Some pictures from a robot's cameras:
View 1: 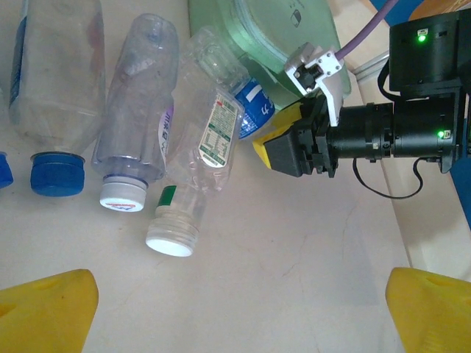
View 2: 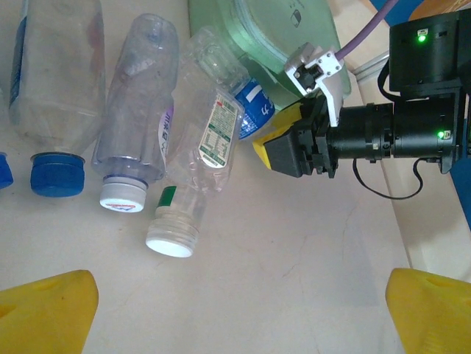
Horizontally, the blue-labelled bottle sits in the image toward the left.
